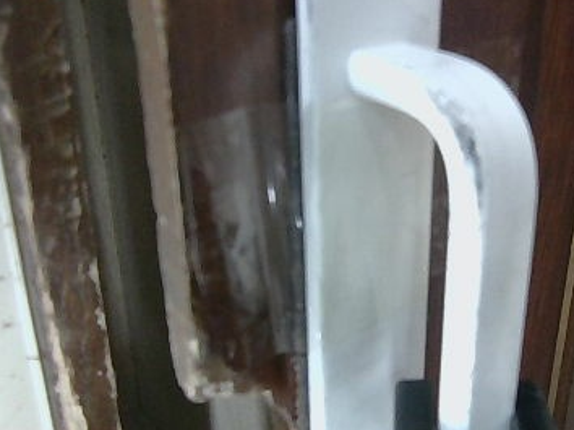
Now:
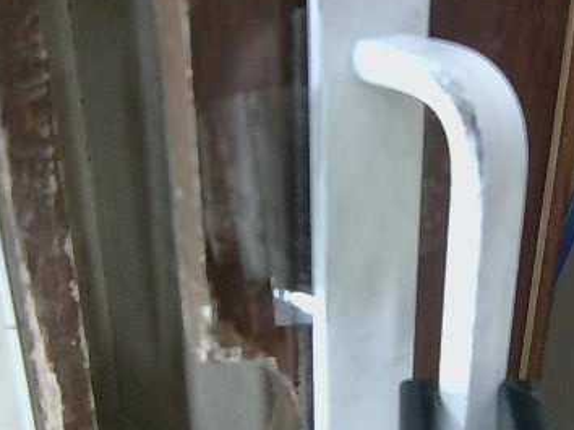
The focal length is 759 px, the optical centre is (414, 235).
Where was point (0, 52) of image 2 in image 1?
[19, 67]
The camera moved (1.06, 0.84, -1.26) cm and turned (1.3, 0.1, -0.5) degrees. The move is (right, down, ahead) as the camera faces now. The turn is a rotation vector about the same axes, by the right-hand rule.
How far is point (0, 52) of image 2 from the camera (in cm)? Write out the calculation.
Match in image 1: (19, 67)
Lens distortion: small
With the camera's turn undone = (19, 67) rotated by (-1.3, -0.1, 0.5) degrees = (21, 81)
Disparity in y = 81 - 52 = 29 px
Pixels from centre = 81 - 235 = -154 px
Depth = (focal length * move down - pixels from centre * move ahead) / disparity = (759 * 0.84 - (-154) * (-1.26)) / 29 = (637.56 - 194.04) / 29 = 443.52 / 29 = 15.3 cm
